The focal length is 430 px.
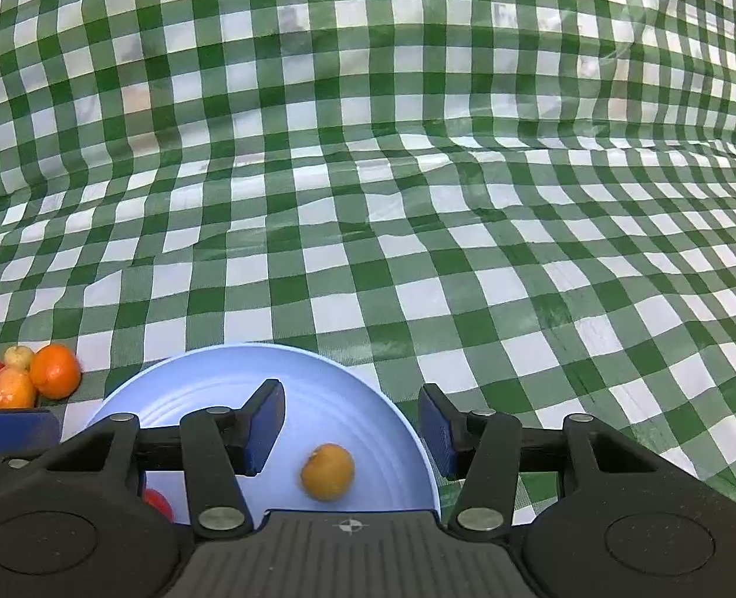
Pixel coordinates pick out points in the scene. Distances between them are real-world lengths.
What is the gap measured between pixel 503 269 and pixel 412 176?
138 millimetres

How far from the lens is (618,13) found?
0.42 meters

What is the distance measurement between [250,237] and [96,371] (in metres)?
0.16

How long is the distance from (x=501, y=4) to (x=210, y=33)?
0.33 meters

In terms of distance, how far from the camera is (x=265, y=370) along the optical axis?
0.25 meters

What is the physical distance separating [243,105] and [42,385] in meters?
0.34

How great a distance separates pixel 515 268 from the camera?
326mm

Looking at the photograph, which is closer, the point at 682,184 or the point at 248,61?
the point at 248,61

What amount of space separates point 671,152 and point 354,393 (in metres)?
0.55

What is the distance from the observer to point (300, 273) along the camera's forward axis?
32.4 centimetres

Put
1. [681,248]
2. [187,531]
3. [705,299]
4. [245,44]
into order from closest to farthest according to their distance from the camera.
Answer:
1. [187,531]
2. [705,299]
3. [681,248]
4. [245,44]

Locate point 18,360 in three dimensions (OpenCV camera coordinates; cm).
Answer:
(-25.1, 4.6, 24.1)

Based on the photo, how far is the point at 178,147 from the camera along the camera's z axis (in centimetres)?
44.0

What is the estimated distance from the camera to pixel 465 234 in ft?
1.16

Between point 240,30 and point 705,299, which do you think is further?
point 240,30

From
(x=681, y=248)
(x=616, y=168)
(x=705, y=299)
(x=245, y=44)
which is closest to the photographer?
(x=705, y=299)

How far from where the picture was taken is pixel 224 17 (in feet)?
1.22

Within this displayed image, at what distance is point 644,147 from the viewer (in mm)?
479

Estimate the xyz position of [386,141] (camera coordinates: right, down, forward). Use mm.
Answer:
(21, -172, 460)

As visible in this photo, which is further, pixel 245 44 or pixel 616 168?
pixel 616 168

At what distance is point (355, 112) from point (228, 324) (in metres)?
0.30

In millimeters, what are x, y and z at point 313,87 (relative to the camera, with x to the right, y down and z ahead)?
(-58, -229, 435)

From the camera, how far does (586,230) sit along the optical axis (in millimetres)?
372
